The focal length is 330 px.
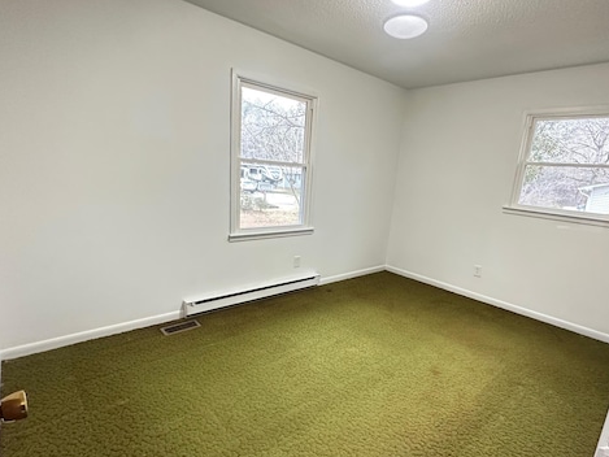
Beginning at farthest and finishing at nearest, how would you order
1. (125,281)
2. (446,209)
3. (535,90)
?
(446,209), (535,90), (125,281)

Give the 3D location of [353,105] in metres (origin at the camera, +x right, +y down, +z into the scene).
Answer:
(0.55, -1.30, 3.56)

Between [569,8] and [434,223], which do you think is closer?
[569,8]

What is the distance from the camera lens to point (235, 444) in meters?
1.55

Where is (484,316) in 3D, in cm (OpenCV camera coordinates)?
(180, 87, 308)

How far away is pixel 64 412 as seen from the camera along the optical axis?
173 cm

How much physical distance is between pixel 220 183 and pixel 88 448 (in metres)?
1.90

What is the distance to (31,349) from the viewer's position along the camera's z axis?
87.1 inches

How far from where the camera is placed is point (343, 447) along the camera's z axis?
60.7 inches

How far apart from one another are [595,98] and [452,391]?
2.70 m

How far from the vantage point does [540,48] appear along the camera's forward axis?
249cm

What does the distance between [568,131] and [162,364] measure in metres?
3.80

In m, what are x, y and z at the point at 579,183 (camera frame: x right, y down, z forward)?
(2.47, -0.40, 2.79)

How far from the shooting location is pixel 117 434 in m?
1.60

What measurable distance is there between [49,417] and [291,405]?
1208 millimetres

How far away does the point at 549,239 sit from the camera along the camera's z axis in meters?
2.95

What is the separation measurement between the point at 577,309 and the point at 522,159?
1.50 metres

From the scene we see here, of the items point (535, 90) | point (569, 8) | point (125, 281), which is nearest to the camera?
point (569, 8)

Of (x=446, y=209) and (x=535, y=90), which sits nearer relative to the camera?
(x=535, y=90)

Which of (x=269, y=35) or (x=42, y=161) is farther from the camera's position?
(x=269, y=35)

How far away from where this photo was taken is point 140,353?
2265 millimetres

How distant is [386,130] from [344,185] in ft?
2.97

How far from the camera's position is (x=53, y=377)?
2.00m
